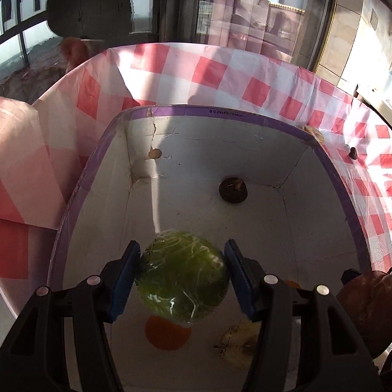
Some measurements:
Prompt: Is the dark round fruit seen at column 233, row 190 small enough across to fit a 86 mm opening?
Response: yes

